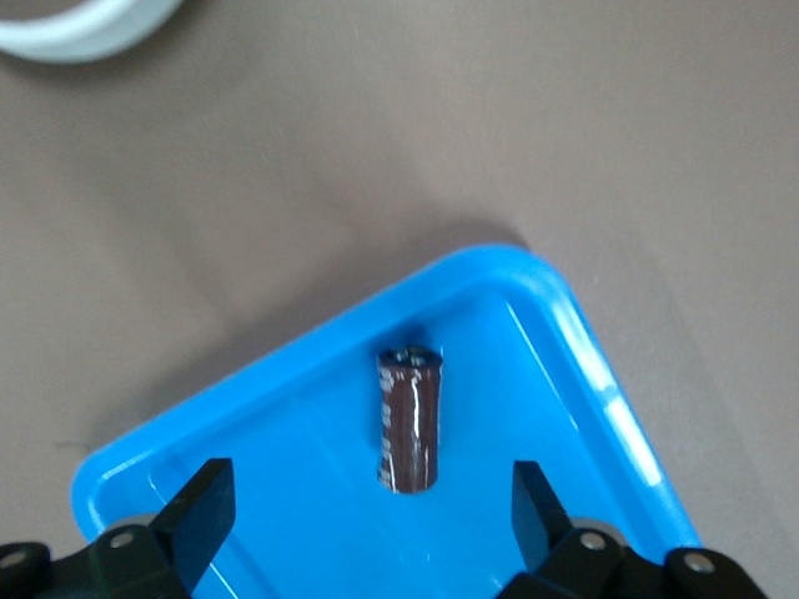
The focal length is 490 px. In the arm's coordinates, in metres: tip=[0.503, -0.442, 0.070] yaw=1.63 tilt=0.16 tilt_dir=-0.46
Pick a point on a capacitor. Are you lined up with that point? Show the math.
Capacitor: pixel (411, 418)
Going straight down, the gripper lands at: (388, 420)
Offset right in the picture ≈ 0.010 m
Offset up in the picture ≈ 0.001 m
Picture right, in the arm's axes = (cos(yaw), sin(yaw)) = (cos(1.63), sin(1.63)) = (-0.059, 0.998)
Picture up, in the arm's axes = (-sin(yaw), cos(yaw)) = (-0.998, -0.059)
Move = offset right · picture right + offset up · picture up = 0.010 · (-0.059, 0.998) + 0.001 · (-0.998, -0.059) = (-0.002, 0.010) m
New position = tip + move = (0.503, -0.442) + (-0.002, 0.010) = (0.501, -0.432) m
Length of the move = √((-0.002)² + 0.010²) = 0.010 m
Lined up (within 0.02 m)? 0.010 < 0.02, so yes
